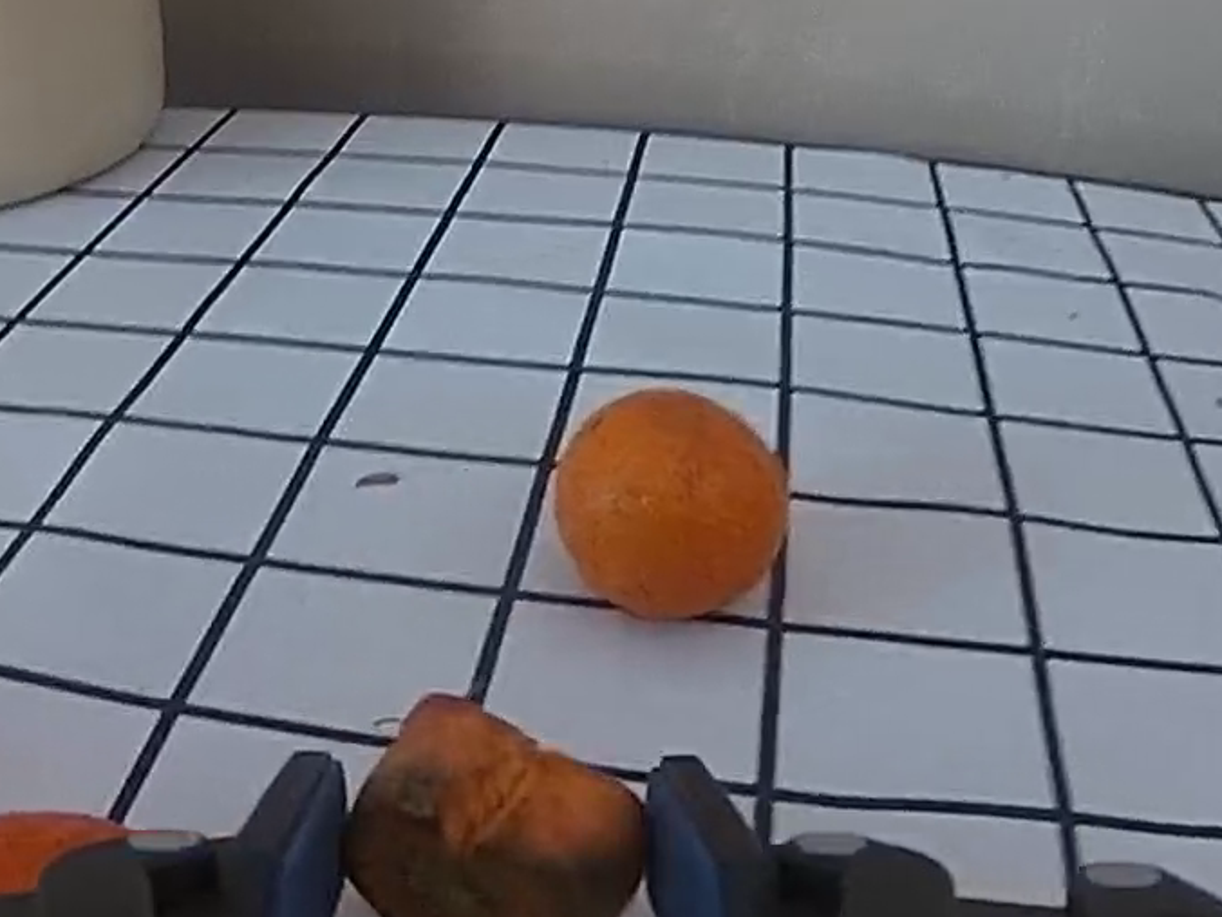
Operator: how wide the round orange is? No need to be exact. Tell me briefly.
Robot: Somewhere near 41 mm.
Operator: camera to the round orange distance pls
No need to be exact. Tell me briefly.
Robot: 220 mm or so.
